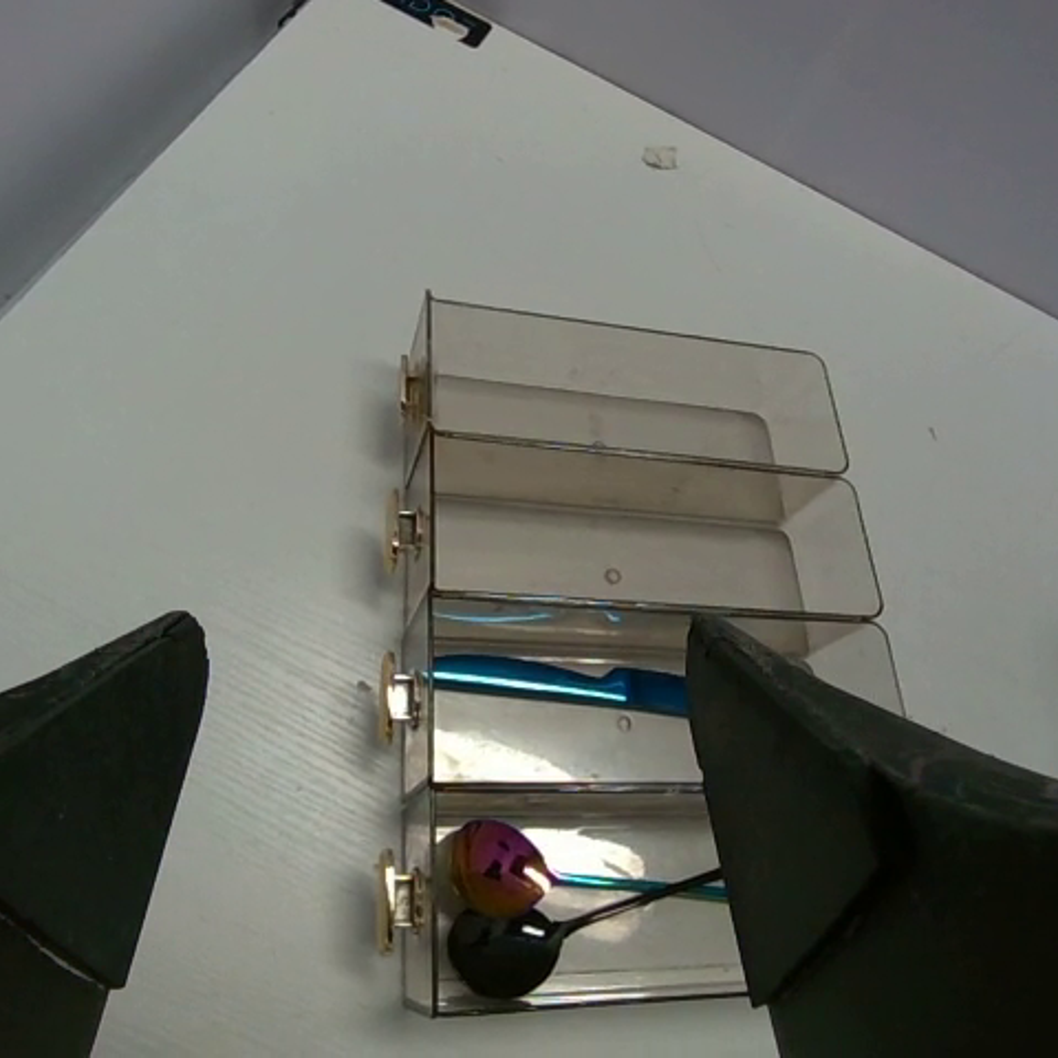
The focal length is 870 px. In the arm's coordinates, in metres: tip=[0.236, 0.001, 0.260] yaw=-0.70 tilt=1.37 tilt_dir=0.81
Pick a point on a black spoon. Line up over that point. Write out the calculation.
Black spoon: at (501, 955)
Where the gripper would land: (303, 841)
Gap right in the picture ≈ 0.080 m
Gap up in the picture ≈ -0.044 m
Picture right, in the arm's axes = (cos(yaw), sin(yaw)) = (cos(-0.70), sin(-0.70)) = (0.765, -0.644)
Picture up, in the arm's axes = (-sin(yaw), cos(yaw)) = (0.644, 0.765)
Move = gap right × picture right + gap up × picture up = 0.080 × (0.765, -0.644) + (-0.044) × (0.644, 0.765) = (0.033, -0.085) m
Goal = tip + move = (0.236, 0.001) + (0.033, -0.085) = (0.269, -0.084) m
Distance to move = √(0.033² + (-0.085)²) = 0.091 m
Lined up before the move (within 0.02 m)? 0.091 ≥ 0.02, so no
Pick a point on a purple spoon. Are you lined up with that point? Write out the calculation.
Purple spoon: at (490, 867)
Where the gripper would land: (303, 841)
Gap right in the picture ≈ 0.074 m
Gap up in the picture ≈ -0.012 m
Picture right, in the arm's axes = (cos(yaw), sin(yaw)) = (cos(-0.70), sin(-0.70)) = (0.765, -0.644)
Picture up, in the arm's axes = (-sin(yaw), cos(yaw)) = (0.644, 0.765)
Move = gap right × picture right + gap up × picture up = 0.074 × (0.765, -0.644) + (-0.012) × (0.644, 0.765) = (0.049, -0.057) m
Goal = tip + move = (0.236, 0.001) + (0.049, -0.057) = (0.285, -0.056) m
Distance to move = √(0.049² + (-0.057)²) = 0.075 m
Lined up (within 0.02 m)? 0.075 ≥ 0.02, so no
